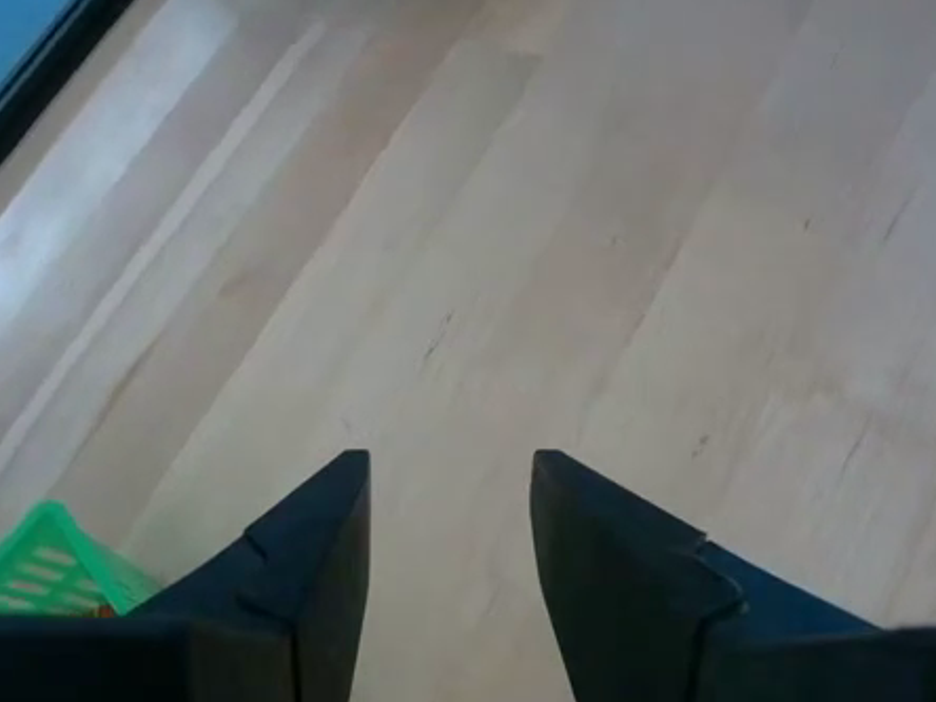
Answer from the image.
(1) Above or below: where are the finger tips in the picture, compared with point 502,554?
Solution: The finger tips appear above point 502,554 in the picture.
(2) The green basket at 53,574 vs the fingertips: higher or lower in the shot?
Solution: In the shot, the green basket at 53,574 appears lower than the fingertips.
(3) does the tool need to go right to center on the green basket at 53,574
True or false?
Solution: false
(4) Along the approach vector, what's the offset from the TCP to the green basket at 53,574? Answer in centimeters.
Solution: Roughly 10.0 cm ahead of the tips.
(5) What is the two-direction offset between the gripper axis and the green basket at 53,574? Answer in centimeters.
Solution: It's 12.6 cm left and 9.4 cm down.
